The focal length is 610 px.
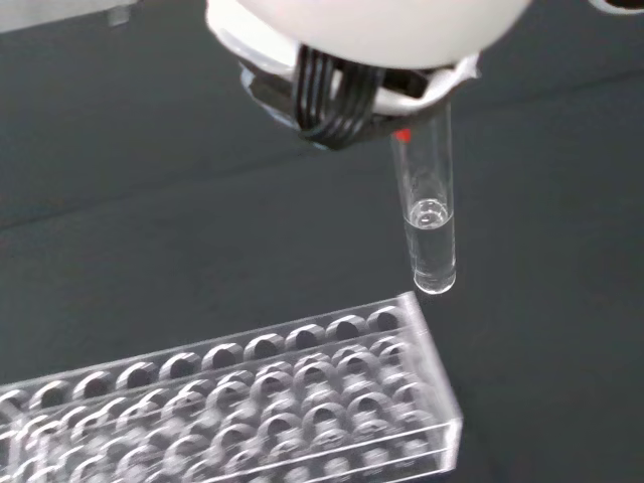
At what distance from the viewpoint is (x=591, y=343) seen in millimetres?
409

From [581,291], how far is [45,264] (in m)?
0.41

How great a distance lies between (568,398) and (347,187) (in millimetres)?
235

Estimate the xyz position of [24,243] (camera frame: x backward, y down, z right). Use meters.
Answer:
(-0.507, 0.001, -0.245)

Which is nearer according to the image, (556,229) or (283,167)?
(556,229)

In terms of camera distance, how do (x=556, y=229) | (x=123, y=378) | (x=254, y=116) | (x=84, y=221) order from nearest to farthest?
(x=123, y=378)
(x=556, y=229)
(x=84, y=221)
(x=254, y=116)

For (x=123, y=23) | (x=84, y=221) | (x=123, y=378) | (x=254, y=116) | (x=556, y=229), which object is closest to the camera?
(x=123, y=378)

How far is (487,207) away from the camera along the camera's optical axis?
0.49m

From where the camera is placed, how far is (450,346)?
415mm

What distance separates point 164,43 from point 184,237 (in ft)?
0.94

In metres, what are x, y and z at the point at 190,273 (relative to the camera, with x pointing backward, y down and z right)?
(-0.473, 0.024, -0.103)

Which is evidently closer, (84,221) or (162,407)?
(162,407)

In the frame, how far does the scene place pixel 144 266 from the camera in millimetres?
481

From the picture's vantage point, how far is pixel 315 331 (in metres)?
0.36

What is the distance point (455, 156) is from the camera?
0.53 m

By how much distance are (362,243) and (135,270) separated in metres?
0.18

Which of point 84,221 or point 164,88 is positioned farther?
point 164,88

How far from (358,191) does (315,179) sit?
40mm

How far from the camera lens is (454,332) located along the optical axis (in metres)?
0.42

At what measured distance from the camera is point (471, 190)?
50.3 centimetres

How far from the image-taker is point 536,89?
0.58 meters

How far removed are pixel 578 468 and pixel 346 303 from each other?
0.18 m

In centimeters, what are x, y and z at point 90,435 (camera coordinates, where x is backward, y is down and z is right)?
(-34.2, 10.6, -12.9)
